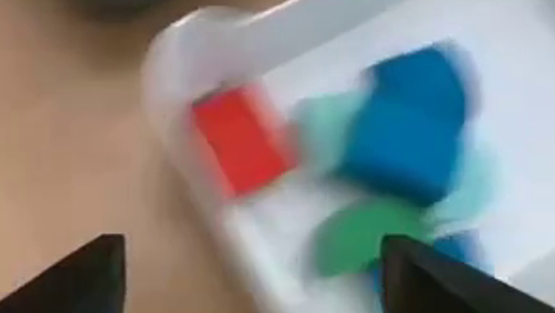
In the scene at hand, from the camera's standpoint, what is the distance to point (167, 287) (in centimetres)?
23.6

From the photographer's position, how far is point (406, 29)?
27.6 centimetres

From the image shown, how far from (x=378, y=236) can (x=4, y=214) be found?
0.145 meters

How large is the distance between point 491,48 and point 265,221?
128 mm

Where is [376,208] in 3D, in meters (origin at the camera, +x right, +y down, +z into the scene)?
(0.036, 0.019, 0.233)

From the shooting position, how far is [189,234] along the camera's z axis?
24.3 centimetres

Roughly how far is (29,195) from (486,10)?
0.214 m

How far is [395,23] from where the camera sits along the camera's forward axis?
0.276 meters

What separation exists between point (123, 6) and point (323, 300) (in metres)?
0.142

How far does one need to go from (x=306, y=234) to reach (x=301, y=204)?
0.012m

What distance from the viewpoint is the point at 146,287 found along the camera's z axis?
0.769ft

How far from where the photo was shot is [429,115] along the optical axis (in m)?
0.238

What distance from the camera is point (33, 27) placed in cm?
25.1

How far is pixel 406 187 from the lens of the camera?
0.749ft

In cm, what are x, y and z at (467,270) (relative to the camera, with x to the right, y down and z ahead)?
(2.7, 1.7, 9.3)

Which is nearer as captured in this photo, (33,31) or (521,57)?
(33,31)

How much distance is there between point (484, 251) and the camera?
0.258 metres

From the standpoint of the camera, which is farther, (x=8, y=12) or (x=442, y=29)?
(x=442, y=29)

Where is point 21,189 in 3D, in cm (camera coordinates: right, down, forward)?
(-10.3, 1.3, 23.5)

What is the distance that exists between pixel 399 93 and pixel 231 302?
105 millimetres
